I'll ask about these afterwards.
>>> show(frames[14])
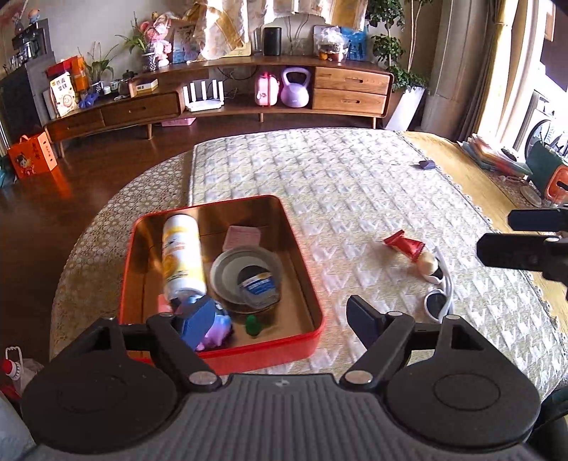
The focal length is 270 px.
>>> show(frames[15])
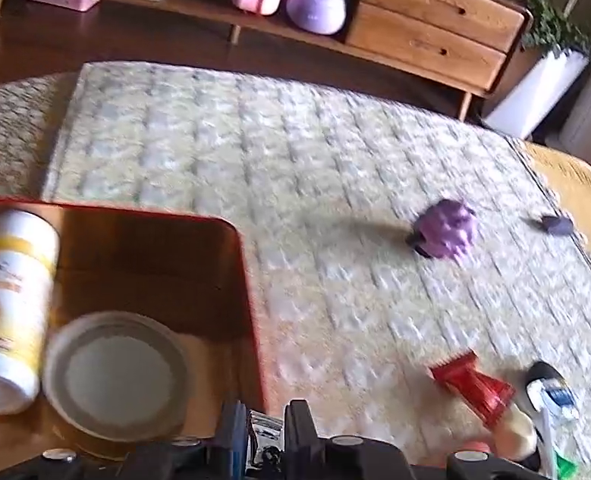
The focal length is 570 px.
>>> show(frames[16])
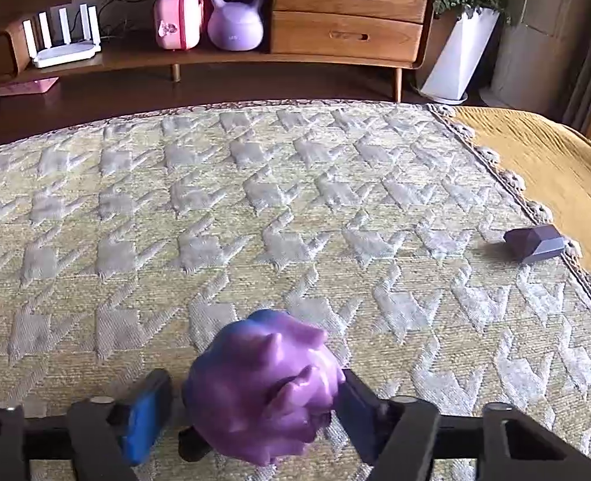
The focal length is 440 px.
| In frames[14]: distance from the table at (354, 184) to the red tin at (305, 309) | 0.26 m |
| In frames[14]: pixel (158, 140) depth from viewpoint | 1.60 m |
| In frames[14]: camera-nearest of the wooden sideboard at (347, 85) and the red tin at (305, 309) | the red tin |
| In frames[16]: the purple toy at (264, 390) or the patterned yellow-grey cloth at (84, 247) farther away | the patterned yellow-grey cloth |
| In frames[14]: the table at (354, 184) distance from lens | 0.45 m |
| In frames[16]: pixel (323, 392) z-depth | 0.12 m |
